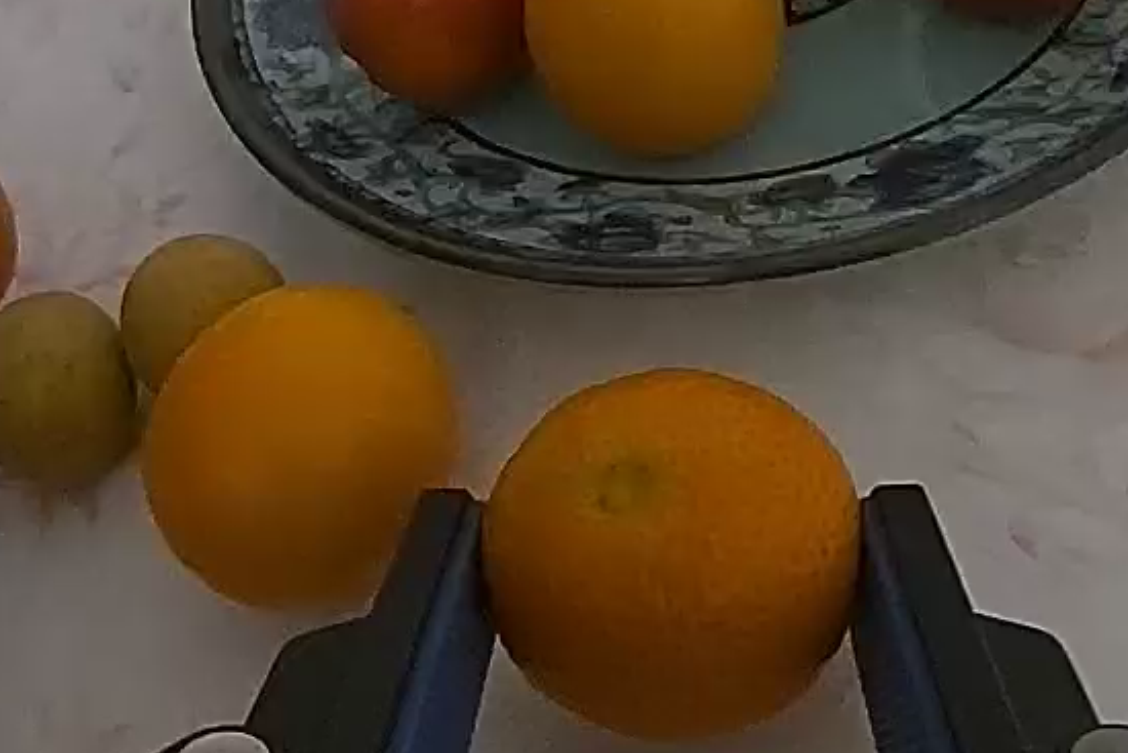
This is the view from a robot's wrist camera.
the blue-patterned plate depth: 0.165 m
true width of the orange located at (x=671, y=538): 0.033 m
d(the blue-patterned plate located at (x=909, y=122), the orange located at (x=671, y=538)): 0.080 m
